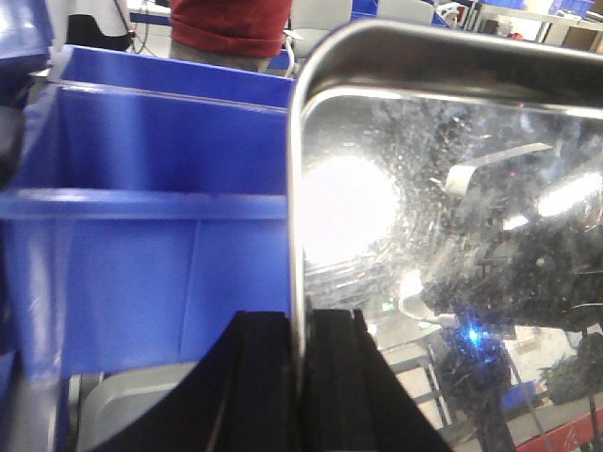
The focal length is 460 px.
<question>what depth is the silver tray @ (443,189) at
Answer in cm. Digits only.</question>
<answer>18</answer>
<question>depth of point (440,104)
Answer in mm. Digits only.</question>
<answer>179</answer>
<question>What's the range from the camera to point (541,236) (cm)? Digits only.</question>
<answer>19</answer>
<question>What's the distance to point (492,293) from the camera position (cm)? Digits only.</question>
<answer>19</answer>
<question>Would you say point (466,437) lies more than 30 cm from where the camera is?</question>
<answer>No</answer>
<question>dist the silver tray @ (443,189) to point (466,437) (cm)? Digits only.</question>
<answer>10</answer>
